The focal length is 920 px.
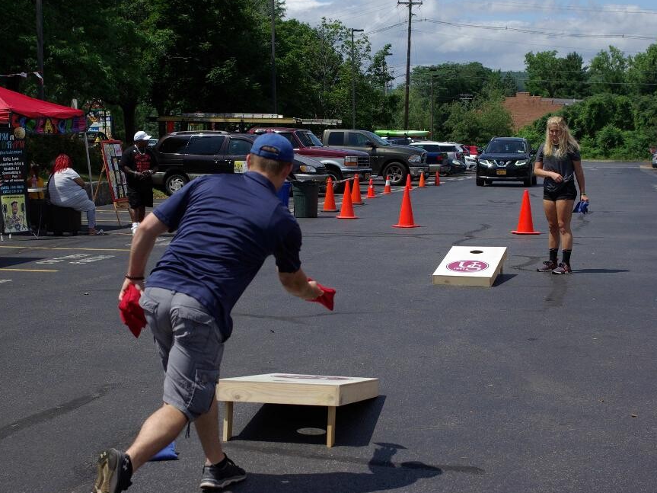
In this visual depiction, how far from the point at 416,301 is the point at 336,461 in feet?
16.5

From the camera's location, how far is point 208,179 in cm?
432

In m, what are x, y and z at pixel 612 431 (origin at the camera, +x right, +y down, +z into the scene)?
(1.66, 1.08, 5.46)

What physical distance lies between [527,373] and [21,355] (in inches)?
156

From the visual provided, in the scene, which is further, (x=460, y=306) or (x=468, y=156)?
(x=468, y=156)

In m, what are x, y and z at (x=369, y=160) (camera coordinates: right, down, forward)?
(1.47, -3.07, 33.07)

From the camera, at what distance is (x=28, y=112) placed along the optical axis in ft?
55.4

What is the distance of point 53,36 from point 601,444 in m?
28.0

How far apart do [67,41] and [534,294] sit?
79.6ft

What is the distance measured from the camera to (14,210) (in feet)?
54.0

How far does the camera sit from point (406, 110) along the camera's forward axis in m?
69.3

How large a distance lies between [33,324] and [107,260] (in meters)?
4.66

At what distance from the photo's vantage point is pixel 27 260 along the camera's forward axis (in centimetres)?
1326

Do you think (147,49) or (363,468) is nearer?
(363,468)

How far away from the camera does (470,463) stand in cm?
490

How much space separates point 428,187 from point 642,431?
29982 mm

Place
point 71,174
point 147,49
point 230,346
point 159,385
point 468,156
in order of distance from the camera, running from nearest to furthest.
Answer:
point 159,385
point 230,346
point 71,174
point 147,49
point 468,156

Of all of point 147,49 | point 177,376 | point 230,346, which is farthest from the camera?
point 147,49

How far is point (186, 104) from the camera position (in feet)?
182

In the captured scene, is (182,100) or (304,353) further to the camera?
(182,100)

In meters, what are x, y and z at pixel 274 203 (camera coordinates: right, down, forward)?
(-0.25, -0.20, 4.25)

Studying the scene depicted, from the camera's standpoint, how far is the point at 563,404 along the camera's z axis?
602cm

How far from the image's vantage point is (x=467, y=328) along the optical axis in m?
8.43
